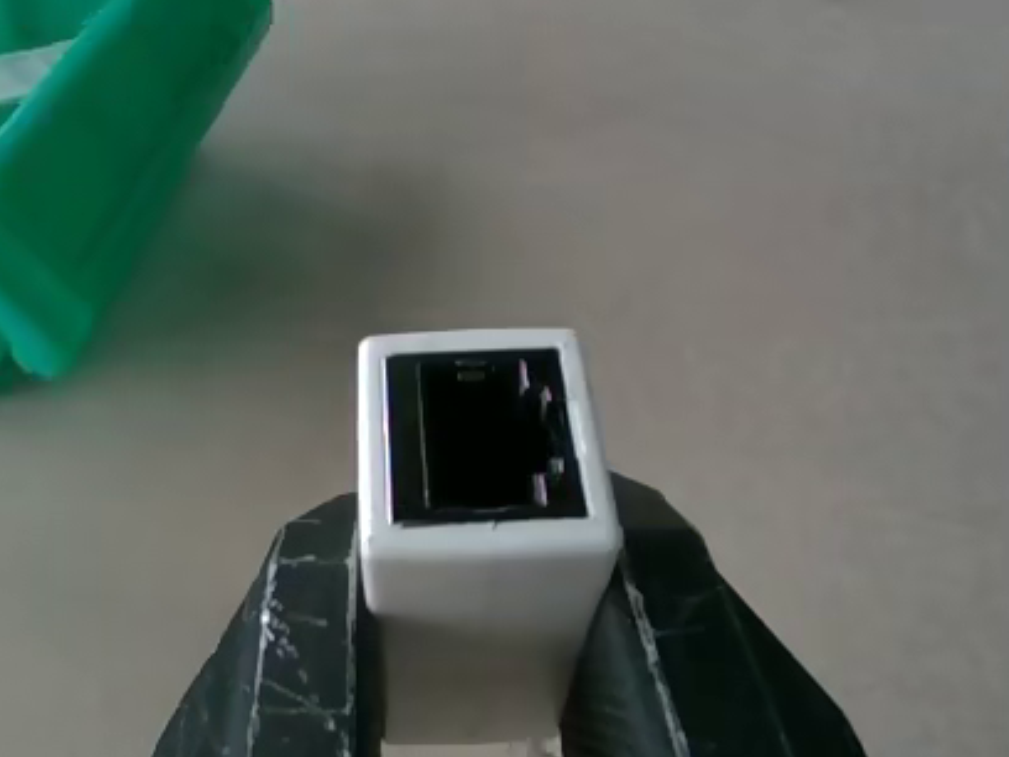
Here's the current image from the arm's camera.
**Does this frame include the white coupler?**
yes

